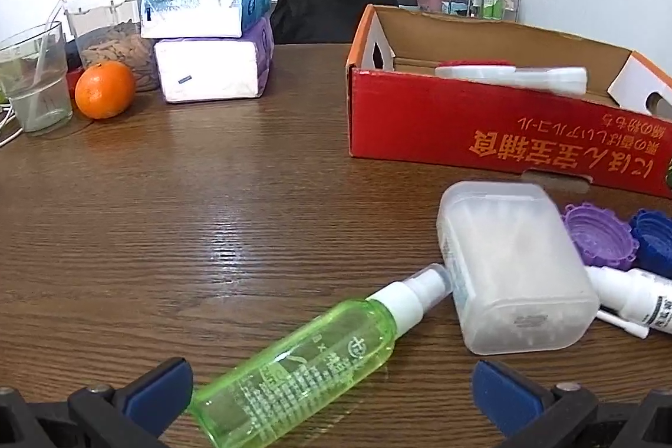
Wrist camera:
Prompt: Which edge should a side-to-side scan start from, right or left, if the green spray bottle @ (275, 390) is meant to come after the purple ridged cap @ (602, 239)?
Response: Right.

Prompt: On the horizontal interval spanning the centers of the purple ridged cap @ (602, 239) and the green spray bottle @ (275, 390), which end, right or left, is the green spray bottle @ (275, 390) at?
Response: Left.

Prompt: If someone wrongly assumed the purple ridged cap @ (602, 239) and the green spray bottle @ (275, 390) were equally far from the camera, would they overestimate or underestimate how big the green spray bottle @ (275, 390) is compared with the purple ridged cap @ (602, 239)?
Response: Overestimate.

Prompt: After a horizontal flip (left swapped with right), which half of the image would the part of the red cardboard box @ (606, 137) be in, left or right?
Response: Left.

